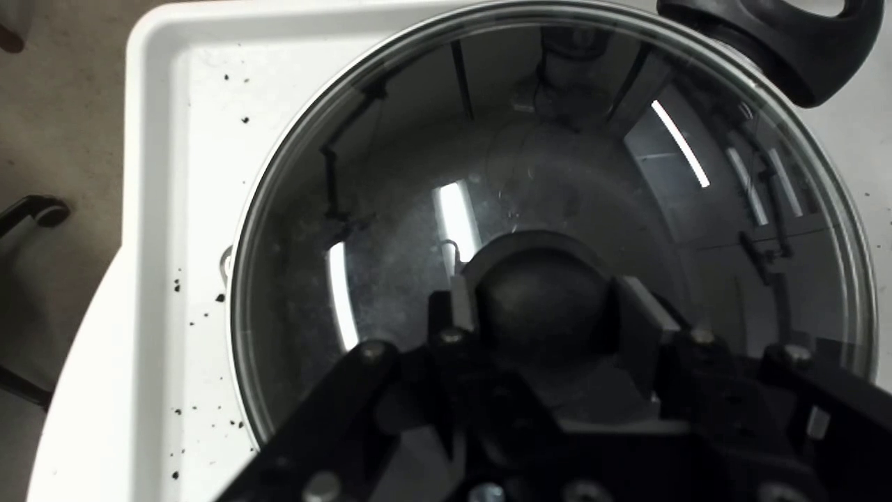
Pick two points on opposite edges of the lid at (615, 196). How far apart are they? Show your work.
True size ~ 22.9 cm
Opposite edges: (239, 238), (833, 173)
Size in the image = sqrt((833 - 239)**2 + (238 - 173)**2) = 598 px
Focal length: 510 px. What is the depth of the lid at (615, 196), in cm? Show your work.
Depth = focal length * true size / size in the image = 510 * 22.9 / 598 = 19.5 cm
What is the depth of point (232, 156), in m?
0.332
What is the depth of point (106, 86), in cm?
108.3
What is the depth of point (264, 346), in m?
0.208
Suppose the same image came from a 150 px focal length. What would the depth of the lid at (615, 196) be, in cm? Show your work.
Depth = focal length * true size / size in the image = 150 * 22.9 / 598 = 5.7 cm
